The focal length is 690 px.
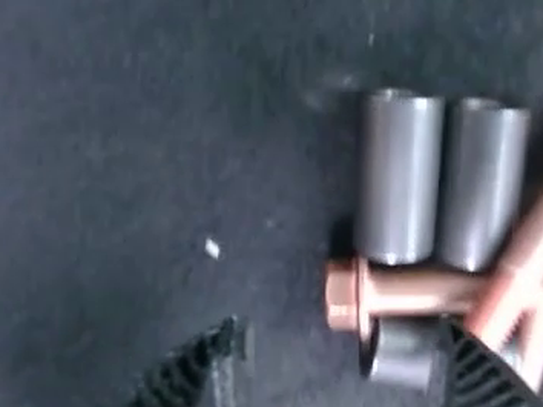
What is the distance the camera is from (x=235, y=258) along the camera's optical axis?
178mm

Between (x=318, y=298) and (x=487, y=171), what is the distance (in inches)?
2.19

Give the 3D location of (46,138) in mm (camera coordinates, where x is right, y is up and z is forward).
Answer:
(-53, 15, 167)

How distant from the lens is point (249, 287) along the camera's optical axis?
18.0 centimetres

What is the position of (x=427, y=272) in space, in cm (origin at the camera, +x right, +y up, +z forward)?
(3.6, -1.6, 16.1)

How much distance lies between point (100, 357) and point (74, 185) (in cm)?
4.6

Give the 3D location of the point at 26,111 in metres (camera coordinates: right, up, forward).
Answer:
(-0.057, 0.021, 0.165)

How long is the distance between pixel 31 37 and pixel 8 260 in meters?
0.054

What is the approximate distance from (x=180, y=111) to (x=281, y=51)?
0.092 ft

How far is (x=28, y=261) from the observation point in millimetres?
174

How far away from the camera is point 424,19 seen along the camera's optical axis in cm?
16.6

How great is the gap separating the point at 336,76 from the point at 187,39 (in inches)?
1.42

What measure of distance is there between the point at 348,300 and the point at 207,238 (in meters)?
0.040

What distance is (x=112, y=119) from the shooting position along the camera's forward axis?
0.168 metres

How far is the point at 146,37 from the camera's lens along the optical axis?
164 mm

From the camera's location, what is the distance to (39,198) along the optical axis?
170 millimetres

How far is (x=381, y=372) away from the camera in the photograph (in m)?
0.160

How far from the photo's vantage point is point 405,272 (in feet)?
0.528
